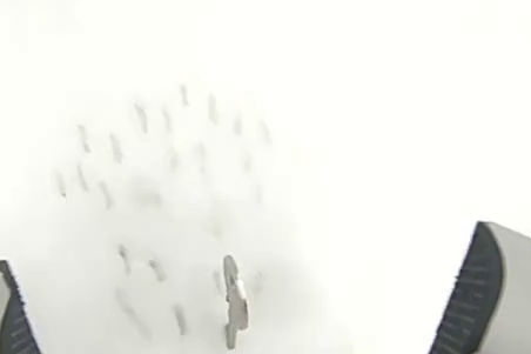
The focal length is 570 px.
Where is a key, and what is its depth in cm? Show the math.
Pixel: (237, 300)
Edge pixels: (234, 259), (237, 337)
Span in pixels = sqrt((237 - 234)**2 + (337 - 259)**2) = 78 px
True span ~ 2.3 cm
Distance from the camera = focal length * true span / span in pixels = 570 * 2.3 / 78 = 16.8 cm
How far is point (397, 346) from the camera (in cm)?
18.1
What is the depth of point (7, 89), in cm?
14.8
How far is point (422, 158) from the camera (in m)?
0.19
